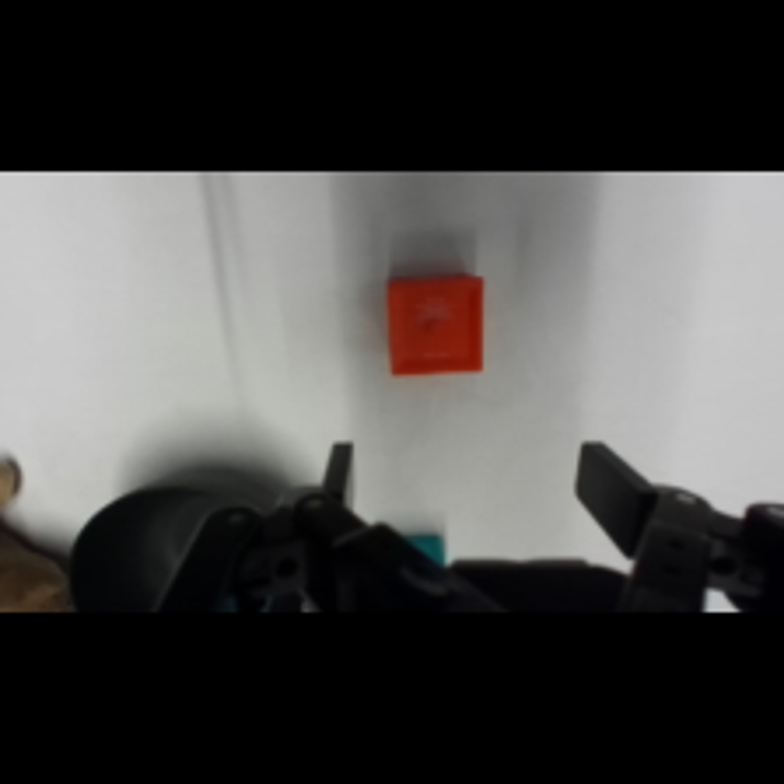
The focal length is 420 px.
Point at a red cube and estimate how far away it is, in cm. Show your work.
Location: (435, 323)
Edge pixels: (434, 278), (434, 372)
Span in pixels = 372 - 278 = 94 px
True span ≈ 5.5 cm
Distance = focal length × true span / span in pixels = 420 × 5.5 / 94 = 24.6 cm
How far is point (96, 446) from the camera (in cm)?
32.2
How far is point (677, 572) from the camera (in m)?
0.08
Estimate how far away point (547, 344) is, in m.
0.30
